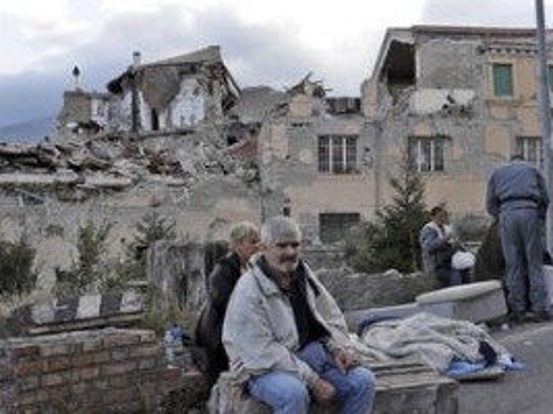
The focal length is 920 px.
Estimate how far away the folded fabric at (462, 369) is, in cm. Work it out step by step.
Edge pixels: (444, 371), (484, 365)
Physical span ~ 35.0 cm
Apparent span = sqrt((484 - 444)**2 + (371 - 365)**2) = 40 px
Depth = focal length * physical span / apparent span = 920 * 35.0 / 40 = 805.0 cm
